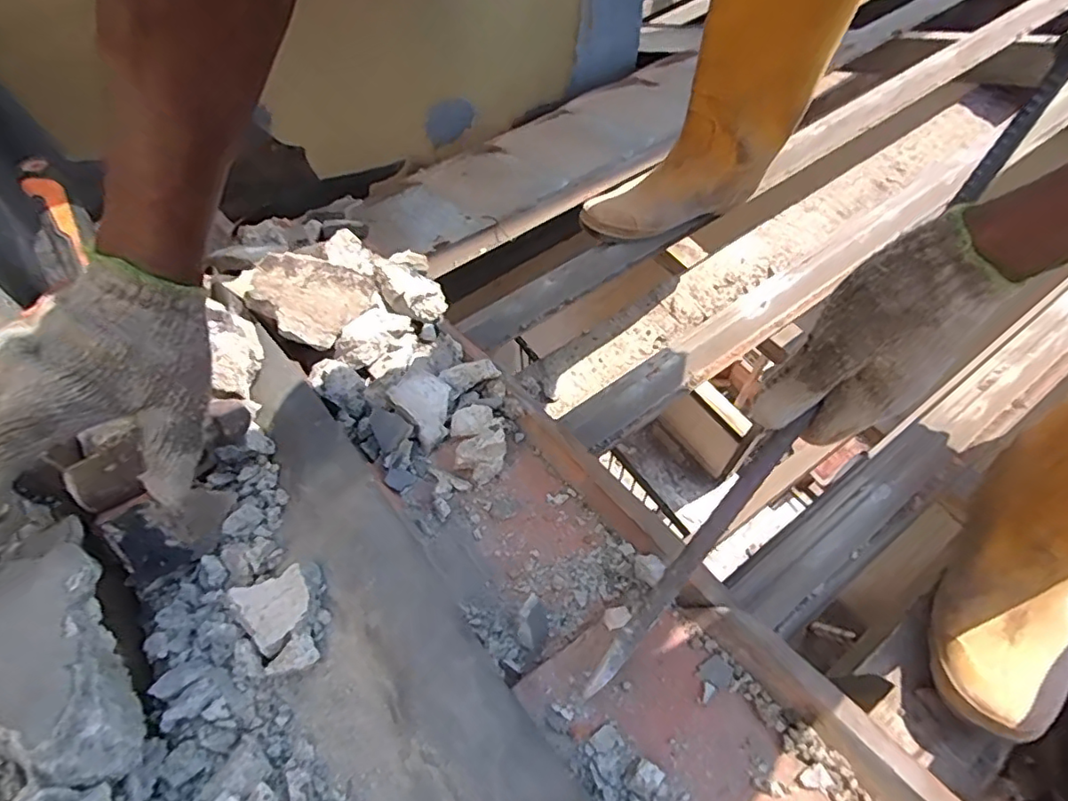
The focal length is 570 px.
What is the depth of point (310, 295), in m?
0.559
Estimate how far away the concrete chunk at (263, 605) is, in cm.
36.0
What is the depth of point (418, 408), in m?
0.497
